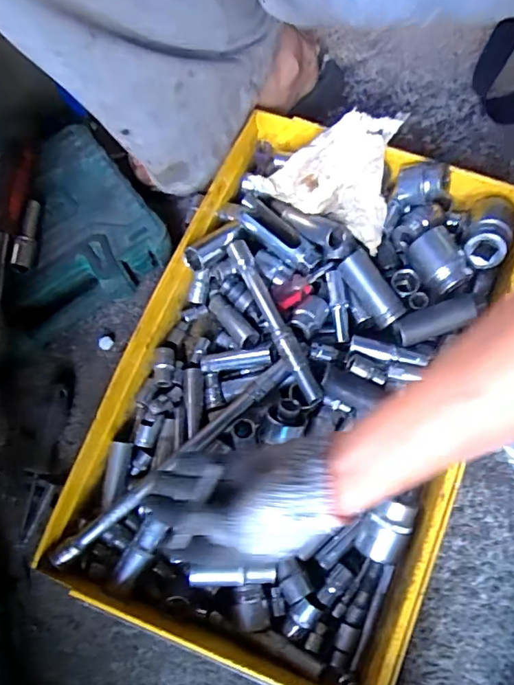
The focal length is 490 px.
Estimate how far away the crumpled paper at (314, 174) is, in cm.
50.9
